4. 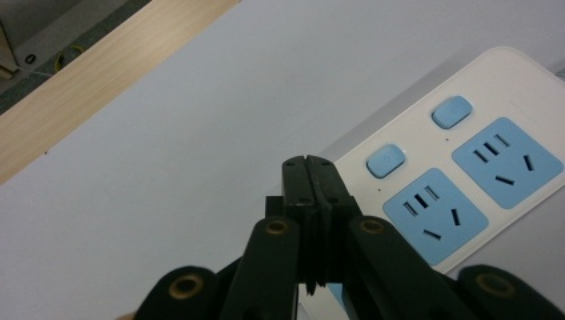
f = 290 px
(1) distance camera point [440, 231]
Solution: 13.2 centimeters
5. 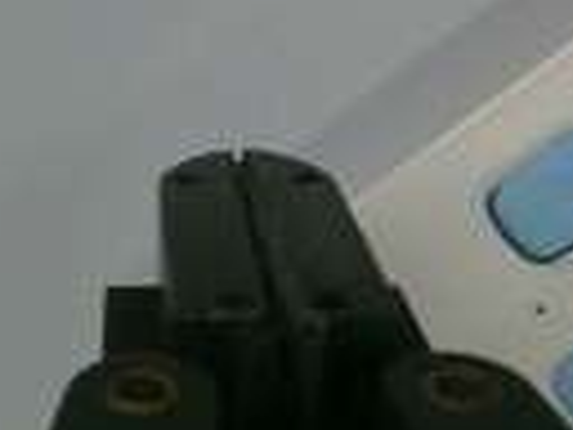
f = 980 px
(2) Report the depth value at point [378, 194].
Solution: 13.2 centimeters
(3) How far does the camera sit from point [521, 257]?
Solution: 12.9 centimeters
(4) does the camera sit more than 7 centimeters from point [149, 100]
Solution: Yes
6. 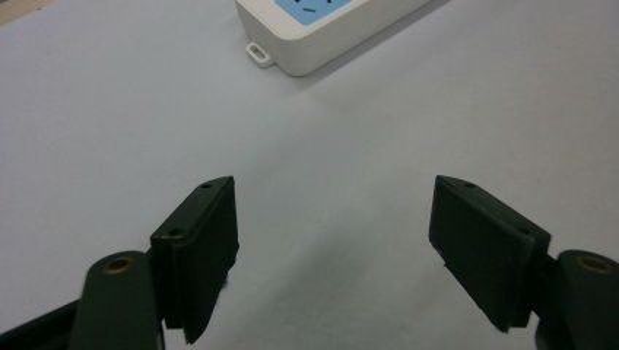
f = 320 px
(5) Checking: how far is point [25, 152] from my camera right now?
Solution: 19.3 centimeters
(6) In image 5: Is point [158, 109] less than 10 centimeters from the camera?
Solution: No
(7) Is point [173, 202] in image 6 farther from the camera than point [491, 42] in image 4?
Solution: No
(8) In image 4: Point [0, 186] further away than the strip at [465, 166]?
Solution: Yes
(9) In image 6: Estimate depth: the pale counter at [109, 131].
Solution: 19.3 centimeters
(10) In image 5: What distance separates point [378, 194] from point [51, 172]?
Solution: 6.4 centimeters
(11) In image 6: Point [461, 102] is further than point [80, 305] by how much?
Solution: 12.2 centimeters
